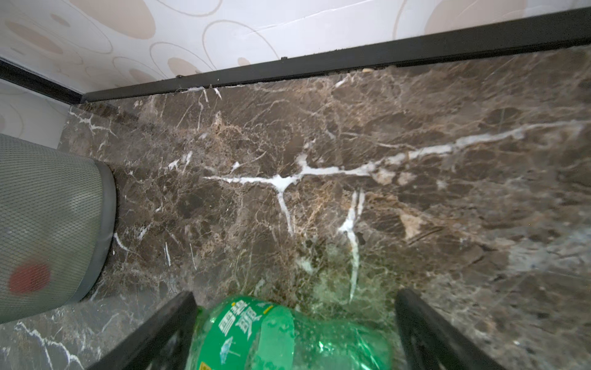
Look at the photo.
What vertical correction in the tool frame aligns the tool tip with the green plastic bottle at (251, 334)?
down by 36 mm
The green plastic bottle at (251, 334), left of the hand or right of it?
left
